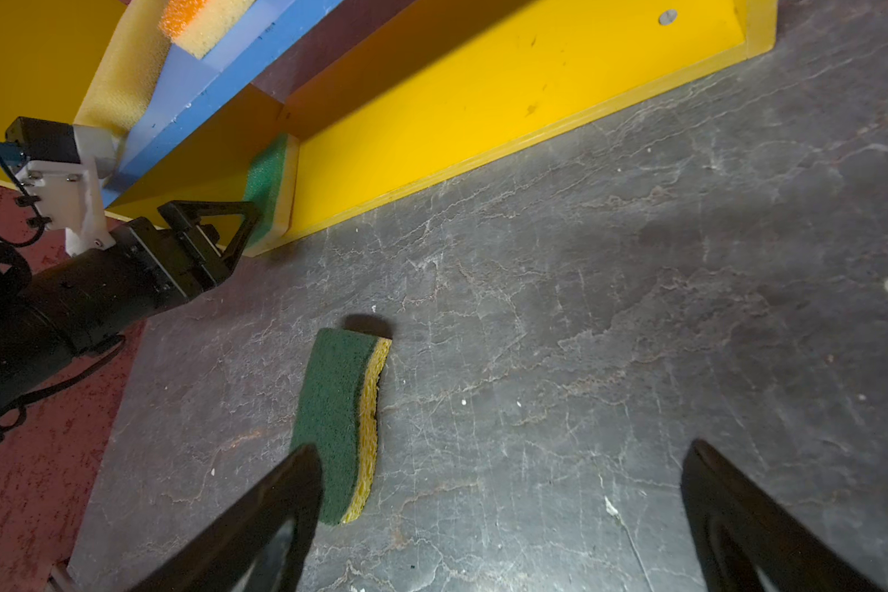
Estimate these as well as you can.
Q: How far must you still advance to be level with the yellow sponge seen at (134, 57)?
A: The gripper's remaining advance to be level with the yellow sponge seen at (134, 57) is 25.7 cm.
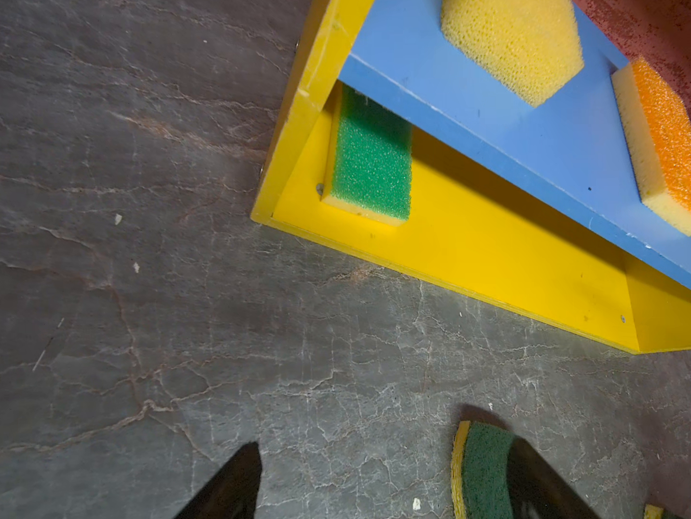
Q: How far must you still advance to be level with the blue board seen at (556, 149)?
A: The gripper's remaining advance to be level with the blue board seen at (556, 149) is 12.7 cm.
